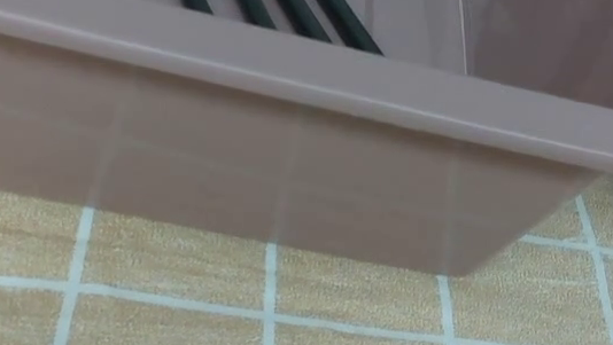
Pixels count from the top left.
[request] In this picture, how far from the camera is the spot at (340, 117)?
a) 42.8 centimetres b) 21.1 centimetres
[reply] b) 21.1 centimetres
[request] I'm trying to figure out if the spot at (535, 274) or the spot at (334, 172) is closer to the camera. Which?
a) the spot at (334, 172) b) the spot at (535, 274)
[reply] a) the spot at (334, 172)
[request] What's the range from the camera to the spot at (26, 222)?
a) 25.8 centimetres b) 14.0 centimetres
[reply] a) 25.8 centimetres
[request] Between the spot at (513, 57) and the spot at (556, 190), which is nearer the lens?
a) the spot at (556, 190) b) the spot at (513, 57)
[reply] a) the spot at (556, 190)
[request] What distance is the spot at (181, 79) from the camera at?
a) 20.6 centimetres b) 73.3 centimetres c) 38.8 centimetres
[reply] a) 20.6 centimetres
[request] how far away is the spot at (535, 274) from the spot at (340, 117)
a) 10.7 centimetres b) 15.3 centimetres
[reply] a) 10.7 centimetres
